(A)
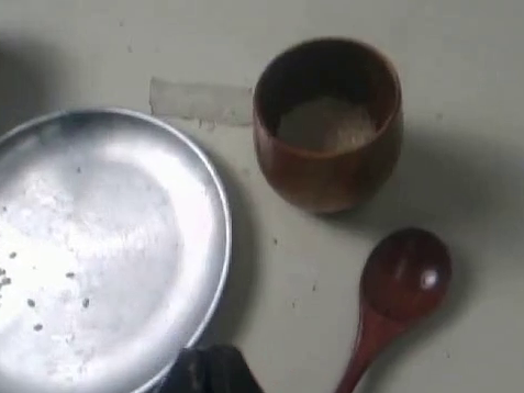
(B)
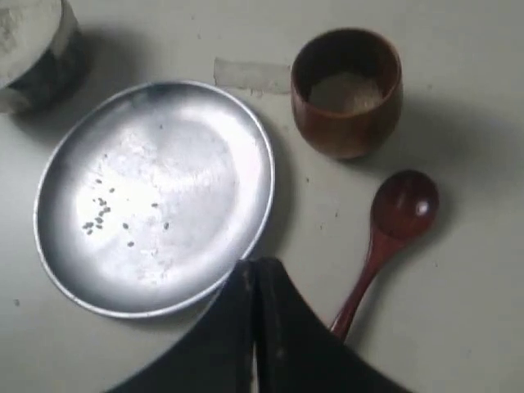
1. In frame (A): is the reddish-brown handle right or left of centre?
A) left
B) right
B)
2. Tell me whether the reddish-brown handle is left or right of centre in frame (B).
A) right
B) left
A)
